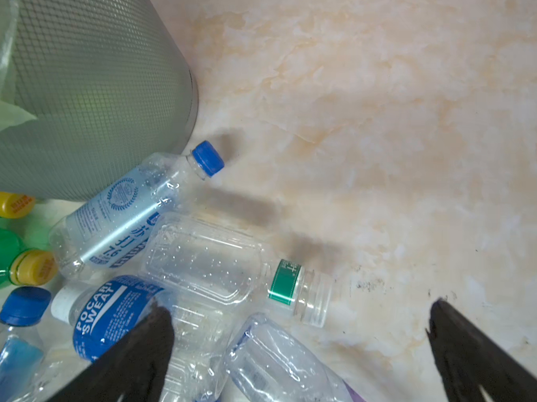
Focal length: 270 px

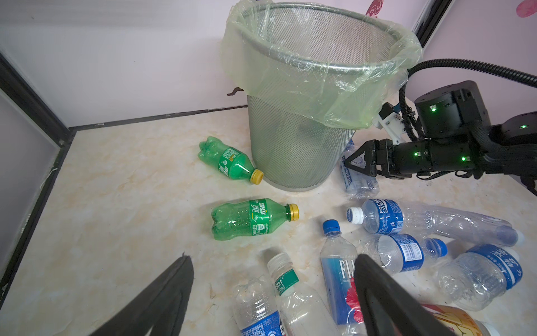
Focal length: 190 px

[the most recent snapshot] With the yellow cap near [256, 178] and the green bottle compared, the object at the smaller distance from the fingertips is the green bottle.
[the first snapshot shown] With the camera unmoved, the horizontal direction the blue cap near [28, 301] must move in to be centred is right.
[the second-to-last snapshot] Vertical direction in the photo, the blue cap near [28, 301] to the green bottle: up.
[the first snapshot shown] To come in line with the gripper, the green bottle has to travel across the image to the right.
